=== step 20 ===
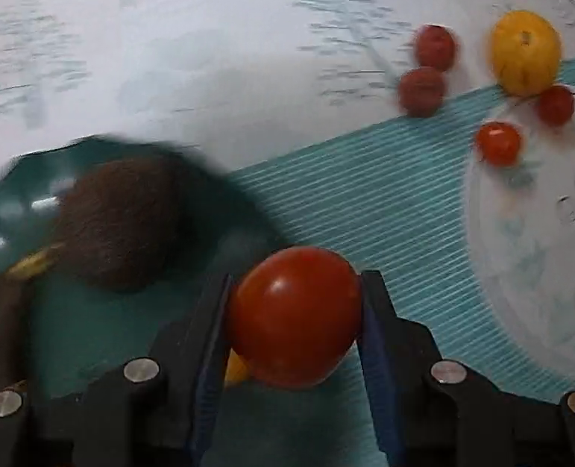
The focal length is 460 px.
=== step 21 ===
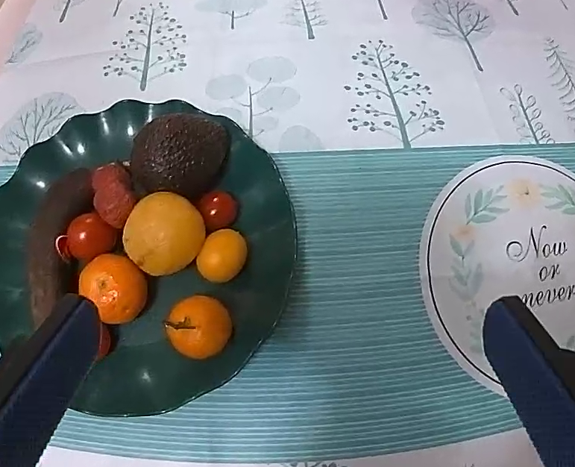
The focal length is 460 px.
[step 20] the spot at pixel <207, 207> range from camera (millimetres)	230
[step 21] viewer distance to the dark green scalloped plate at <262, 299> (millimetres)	294
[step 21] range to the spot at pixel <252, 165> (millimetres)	329
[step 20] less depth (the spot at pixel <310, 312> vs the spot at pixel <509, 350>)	spot at pixel <310, 312>
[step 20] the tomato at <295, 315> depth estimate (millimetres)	102
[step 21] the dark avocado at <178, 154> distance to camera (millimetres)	296
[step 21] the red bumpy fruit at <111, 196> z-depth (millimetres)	289
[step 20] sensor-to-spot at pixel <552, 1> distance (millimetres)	302
